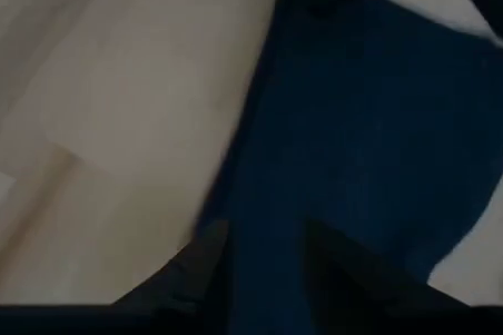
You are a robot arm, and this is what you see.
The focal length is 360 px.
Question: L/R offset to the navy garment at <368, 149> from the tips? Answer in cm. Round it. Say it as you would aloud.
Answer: Right eight centimetres.

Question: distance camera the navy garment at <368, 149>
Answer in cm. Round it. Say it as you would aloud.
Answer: Twenty-five centimetres.

